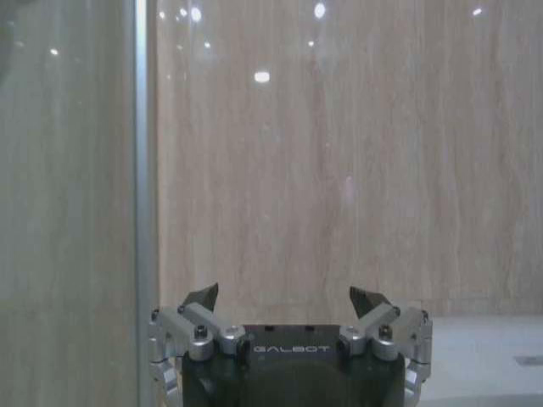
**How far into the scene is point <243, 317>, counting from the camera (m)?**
0.587 m.

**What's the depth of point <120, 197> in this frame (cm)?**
56.9 cm.

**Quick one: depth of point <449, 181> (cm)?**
60.7 cm.

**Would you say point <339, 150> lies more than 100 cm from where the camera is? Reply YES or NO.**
NO.

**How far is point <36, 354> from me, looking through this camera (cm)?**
55.8 cm.

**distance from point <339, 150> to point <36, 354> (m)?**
0.717 m.

